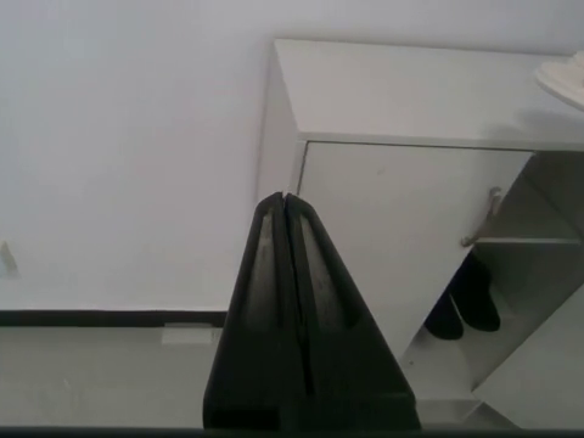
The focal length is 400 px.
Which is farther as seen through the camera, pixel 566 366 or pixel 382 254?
pixel 566 366

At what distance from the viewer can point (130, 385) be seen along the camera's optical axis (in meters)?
0.875

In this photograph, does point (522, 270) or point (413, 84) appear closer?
point (413, 84)

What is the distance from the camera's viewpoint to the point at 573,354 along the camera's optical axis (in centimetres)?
69.6

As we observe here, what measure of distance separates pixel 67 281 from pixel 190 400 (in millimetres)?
384

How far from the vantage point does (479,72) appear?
1.790 feet

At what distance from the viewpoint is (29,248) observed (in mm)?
764

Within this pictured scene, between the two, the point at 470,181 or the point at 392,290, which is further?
the point at 392,290

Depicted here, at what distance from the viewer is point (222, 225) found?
786mm

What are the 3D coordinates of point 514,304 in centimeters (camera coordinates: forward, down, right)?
(78.5, 16.0, 41.1)

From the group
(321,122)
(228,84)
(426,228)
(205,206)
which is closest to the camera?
(321,122)

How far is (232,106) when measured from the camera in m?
0.626

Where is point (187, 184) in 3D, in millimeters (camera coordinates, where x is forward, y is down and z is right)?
(711, -63, -190)

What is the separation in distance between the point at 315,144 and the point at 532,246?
566mm

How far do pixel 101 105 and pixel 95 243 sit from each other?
0.309 meters

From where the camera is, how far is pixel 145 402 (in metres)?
0.858

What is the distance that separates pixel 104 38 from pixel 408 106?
420mm

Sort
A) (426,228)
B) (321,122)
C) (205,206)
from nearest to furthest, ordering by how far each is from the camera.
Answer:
(321,122) → (426,228) → (205,206)

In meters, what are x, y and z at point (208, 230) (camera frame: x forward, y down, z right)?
(0.791, 0.023, -0.169)

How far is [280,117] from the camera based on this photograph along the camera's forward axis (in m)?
0.464

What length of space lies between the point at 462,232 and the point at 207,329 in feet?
2.305

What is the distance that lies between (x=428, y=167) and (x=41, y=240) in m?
0.729

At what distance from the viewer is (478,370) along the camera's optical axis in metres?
0.868
